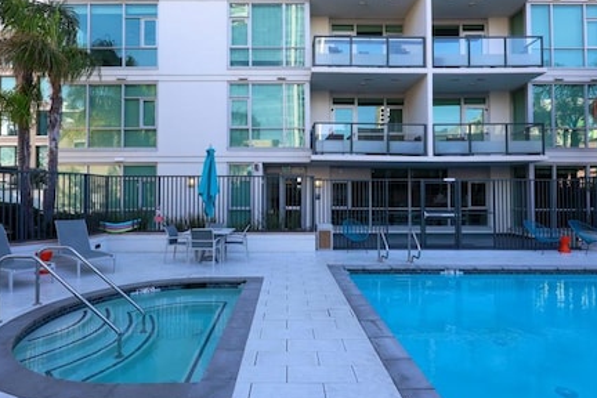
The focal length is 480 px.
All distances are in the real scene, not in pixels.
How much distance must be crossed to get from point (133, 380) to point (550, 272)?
930cm

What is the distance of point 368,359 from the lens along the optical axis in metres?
4.64

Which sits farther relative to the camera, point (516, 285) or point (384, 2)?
point (384, 2)

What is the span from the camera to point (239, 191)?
15.7m

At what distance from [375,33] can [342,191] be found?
6385mm

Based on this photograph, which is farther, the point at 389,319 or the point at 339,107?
the point at 339,107

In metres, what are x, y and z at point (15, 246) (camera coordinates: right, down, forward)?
(-5.66, 0.95, 9.55)

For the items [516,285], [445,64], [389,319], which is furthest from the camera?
[445,64]

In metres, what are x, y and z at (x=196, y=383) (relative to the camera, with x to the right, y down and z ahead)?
(-0.82, 1.49, 3.93)

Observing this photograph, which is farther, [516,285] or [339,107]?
[339,107]

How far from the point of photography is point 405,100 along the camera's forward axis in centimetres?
1839

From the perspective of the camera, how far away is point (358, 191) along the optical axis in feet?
59.0

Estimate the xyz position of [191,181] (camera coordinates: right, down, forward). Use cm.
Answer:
(-338, -56, 1502)

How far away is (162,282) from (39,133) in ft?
41.2

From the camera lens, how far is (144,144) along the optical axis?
16.6m

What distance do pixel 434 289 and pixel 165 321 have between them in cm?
525

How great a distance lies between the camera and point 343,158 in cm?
1556

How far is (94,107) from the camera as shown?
16580mm

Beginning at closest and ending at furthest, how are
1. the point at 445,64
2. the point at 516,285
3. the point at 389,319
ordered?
the point at 389,319, the point at 516,285, the point at 445,64

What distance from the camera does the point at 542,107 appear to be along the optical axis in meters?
17.1

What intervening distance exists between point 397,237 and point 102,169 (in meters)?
10.4

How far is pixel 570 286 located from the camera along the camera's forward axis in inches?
385

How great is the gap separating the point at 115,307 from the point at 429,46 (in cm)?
1295
